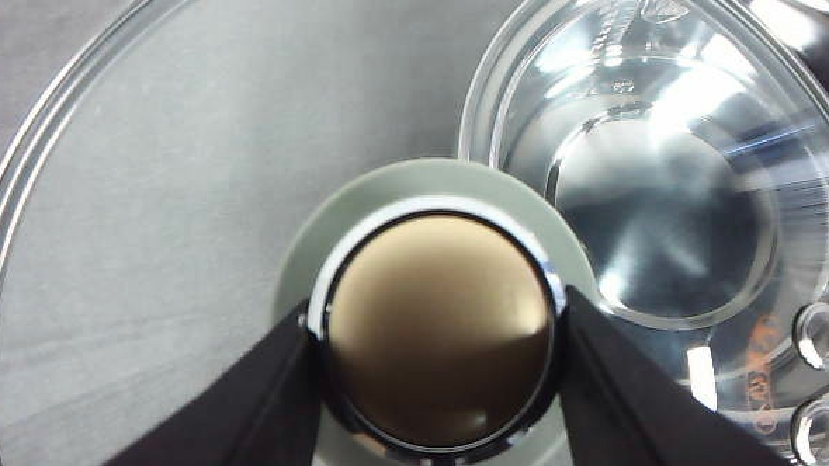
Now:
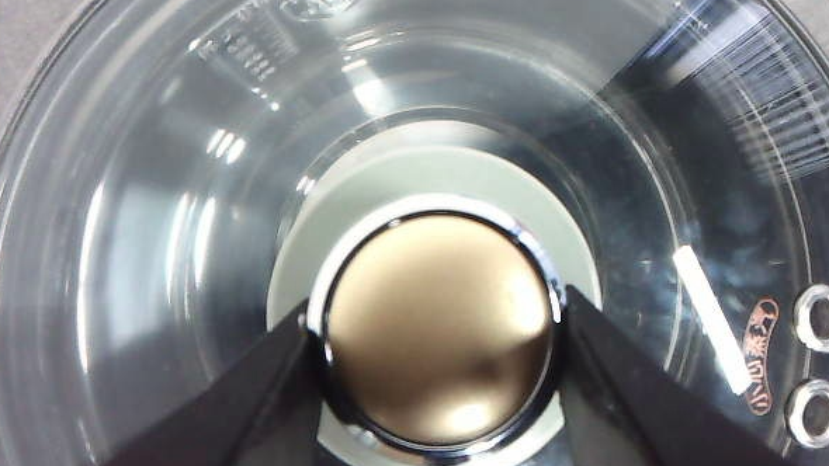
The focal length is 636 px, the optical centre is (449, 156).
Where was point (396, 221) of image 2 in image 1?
moved
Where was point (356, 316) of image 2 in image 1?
moved
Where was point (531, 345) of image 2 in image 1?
moved
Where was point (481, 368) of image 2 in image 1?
moved
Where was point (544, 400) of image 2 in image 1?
on the gripper
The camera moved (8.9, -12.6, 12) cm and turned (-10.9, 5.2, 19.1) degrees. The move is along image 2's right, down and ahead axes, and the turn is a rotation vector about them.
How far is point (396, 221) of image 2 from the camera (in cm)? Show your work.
Same point in image 1: it moved, so can't triangulate
Depth by eye ≈ 11.3 cm
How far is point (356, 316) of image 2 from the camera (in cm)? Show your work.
Same point in image 1: it moved, so can't triangulate
Depth by eye ≈ 10.9 cm
